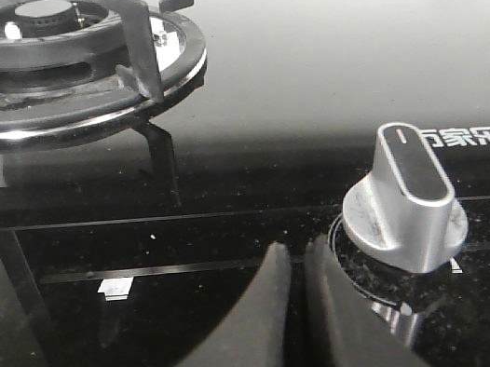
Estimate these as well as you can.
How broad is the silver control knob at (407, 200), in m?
0.040
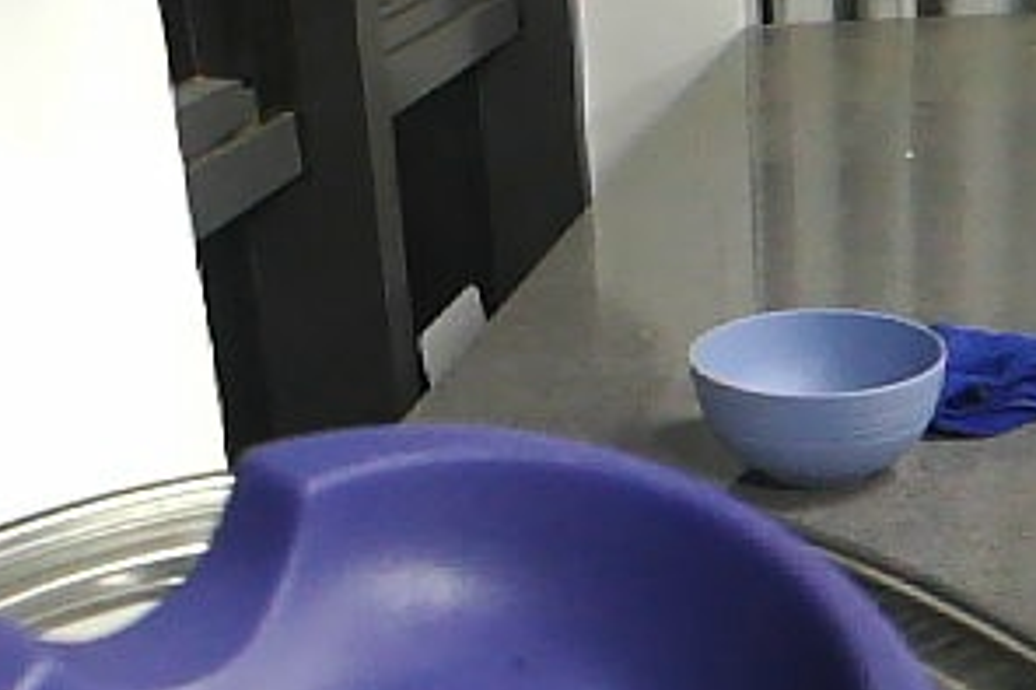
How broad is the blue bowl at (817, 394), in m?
0.134
